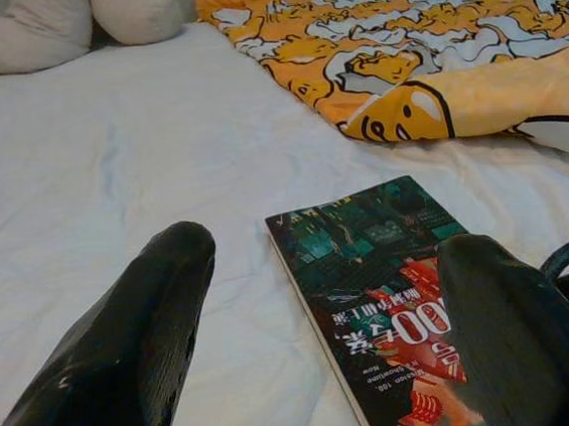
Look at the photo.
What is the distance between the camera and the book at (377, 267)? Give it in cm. 29.5 centimeters
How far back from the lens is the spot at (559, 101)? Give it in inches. 14.5 inches
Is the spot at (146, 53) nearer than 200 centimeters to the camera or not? Yes
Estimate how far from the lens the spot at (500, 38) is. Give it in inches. 25.4 inches
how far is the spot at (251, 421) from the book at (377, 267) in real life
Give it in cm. 13.2 centimeters
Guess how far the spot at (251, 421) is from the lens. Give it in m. 0.229 meters
